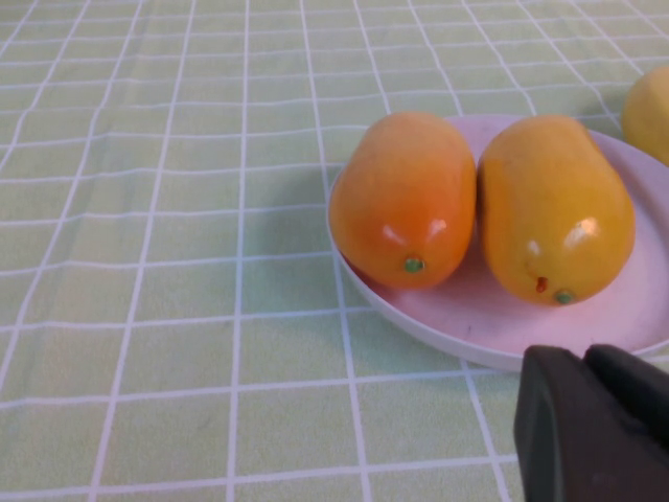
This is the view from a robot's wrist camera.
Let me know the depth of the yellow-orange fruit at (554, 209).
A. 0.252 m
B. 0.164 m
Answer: A.
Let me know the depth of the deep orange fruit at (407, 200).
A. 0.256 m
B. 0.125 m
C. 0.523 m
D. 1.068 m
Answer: A.
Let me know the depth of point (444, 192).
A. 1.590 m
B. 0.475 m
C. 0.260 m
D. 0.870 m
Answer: C.
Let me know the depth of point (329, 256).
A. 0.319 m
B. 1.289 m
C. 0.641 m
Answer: A.
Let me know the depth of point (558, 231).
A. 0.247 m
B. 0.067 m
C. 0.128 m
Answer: A.
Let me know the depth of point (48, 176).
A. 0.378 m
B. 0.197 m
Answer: A.
